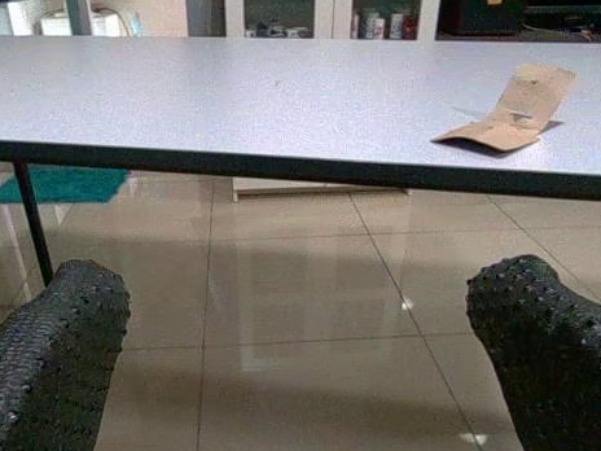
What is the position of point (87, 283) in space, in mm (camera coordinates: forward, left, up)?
(84, 35, -9)

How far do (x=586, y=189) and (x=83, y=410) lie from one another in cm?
42.0

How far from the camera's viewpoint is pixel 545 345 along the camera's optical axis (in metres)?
0.082

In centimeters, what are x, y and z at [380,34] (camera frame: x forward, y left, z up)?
(155.8, -23.2, 55.8)

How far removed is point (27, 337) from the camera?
67mm

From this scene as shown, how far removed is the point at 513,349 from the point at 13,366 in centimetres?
7.7

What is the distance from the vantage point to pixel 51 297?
7.8 cm

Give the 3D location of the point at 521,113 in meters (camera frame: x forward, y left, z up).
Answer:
(0.488, -0.200, 0.101)

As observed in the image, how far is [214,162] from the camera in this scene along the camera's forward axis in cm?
44.5

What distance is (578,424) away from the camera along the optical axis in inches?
2.92

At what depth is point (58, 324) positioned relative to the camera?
72mm

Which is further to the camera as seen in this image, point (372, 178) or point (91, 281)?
point (372, 178)

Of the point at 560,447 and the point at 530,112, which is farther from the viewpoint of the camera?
the point at 530,112

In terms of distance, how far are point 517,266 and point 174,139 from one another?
0.399m

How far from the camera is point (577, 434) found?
74mm

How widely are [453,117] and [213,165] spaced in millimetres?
240

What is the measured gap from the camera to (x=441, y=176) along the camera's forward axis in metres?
0.418

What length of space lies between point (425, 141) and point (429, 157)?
0.034 metres

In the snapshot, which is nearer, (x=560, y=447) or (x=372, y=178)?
(x=560, y=447)

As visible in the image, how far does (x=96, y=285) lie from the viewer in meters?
0.085

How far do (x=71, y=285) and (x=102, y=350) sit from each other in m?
0.013
